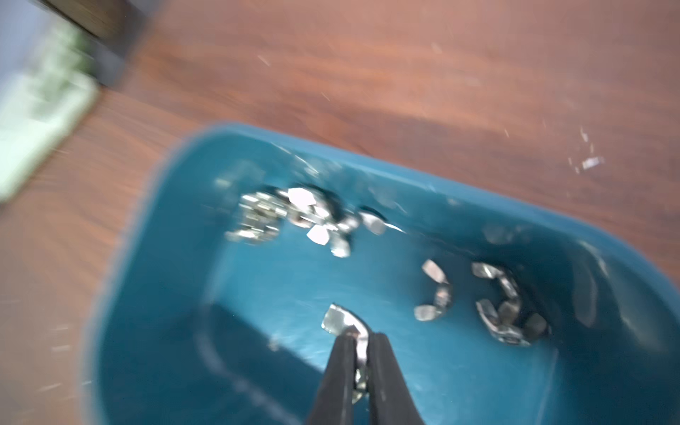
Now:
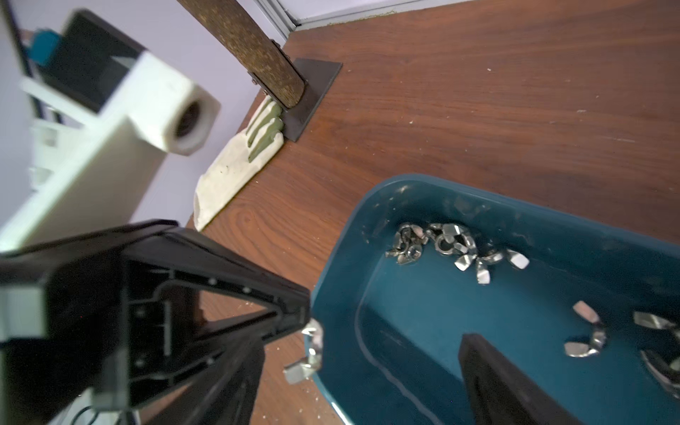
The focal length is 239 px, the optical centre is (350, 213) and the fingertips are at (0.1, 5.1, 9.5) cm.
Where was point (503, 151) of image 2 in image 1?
[362, 96]
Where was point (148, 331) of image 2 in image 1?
out of view
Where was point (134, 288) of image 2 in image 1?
out of view
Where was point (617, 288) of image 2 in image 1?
[459, 243]
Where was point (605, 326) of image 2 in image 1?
[449, 283]
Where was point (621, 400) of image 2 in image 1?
[460, 355]
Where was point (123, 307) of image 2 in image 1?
out of view
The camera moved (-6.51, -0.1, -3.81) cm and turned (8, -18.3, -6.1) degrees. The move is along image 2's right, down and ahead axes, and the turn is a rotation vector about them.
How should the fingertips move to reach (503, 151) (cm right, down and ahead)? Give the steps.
In image 1: (362, 96)
Lens distortion: small
Without the rotation = (362, 96) rotated by (-8, 18.3, 6.1) degrees = (451, 134)
Parallax in x = 451 - 503 = -52 px
Pixels from centre = 451 - 350 = 101 px
Depth = (focal length * move right - pixels from centre * move ahead) / parallax = (239 * (-6.51) - 101 * (-3.81)) / (-52) = (-1555.89 - (-384.81)) / (-52) = -1171.08 / (-52) = 22.5 cm
Right of the camera ~ 14.4 cm
Down from the camera ~ -5.5 cm
From the fingertips = (right, down, depth) - fingertips = (14.4, -5.5, 22.5) - (0.1, 5.1, 9.5) = (14.3, -10.6, 13.0) cm
Would closing now pinch that exact spot? no
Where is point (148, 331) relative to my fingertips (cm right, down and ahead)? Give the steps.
In image 1: out of view, so can't triangulate
Depth ~ 10.1 cm
Right of the camera ~ -8.6 cm
Down from the camera ~ 4.7 cm
From the fingertips = (right, down, depth) - fingertips = (-8.6, 4.7, 10.1) - (0.1, 5.1, 9.5) = (-8.7, -0.4, 0.6) cm
Would closing now pinch that exact spot? no
